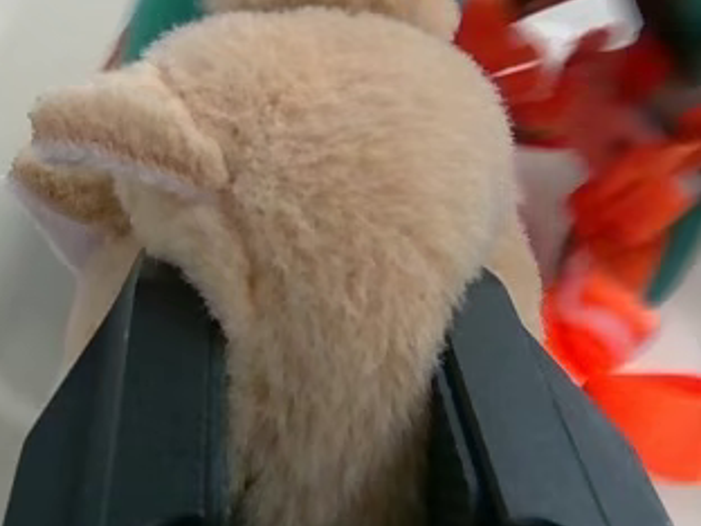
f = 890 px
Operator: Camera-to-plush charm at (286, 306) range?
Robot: 67 mm
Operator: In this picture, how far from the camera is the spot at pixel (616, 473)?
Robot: 67 mm
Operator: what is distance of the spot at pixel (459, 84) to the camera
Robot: 82 mm
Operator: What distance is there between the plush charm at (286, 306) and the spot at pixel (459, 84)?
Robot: 28 mm
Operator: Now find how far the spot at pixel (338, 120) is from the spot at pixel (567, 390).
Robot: 27 mm
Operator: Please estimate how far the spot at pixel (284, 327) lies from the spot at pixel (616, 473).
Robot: 26 mm
